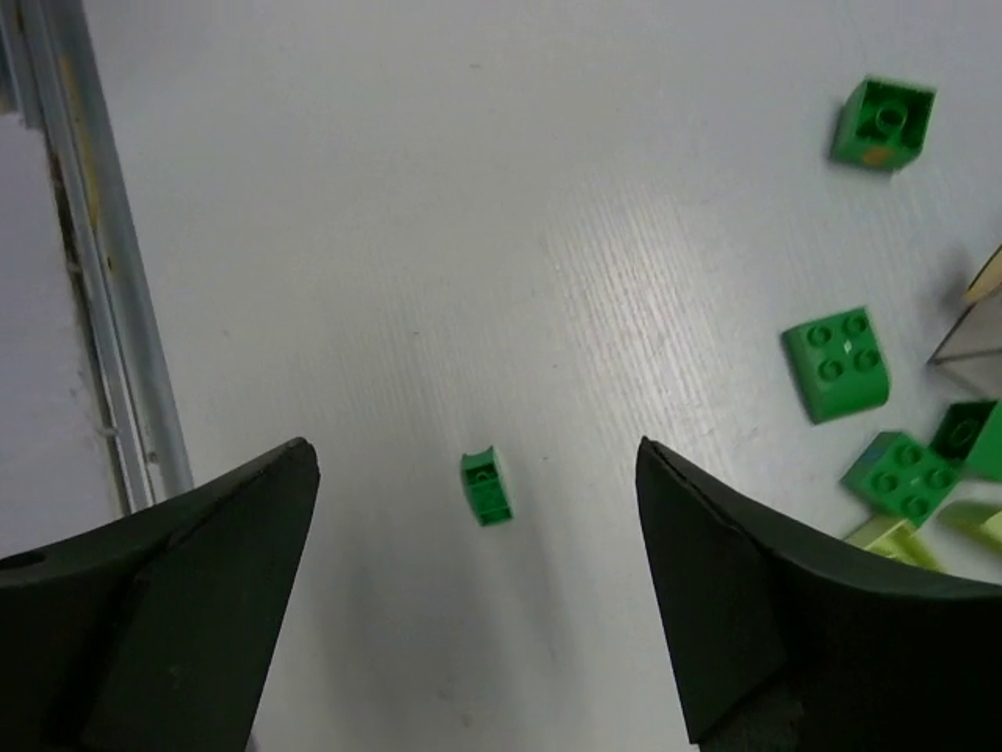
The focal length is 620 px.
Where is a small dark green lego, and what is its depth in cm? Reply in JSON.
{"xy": [836, 359], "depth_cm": 27.3}
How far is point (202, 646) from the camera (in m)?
0.10
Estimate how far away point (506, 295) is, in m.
0.31
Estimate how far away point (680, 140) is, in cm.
30.8
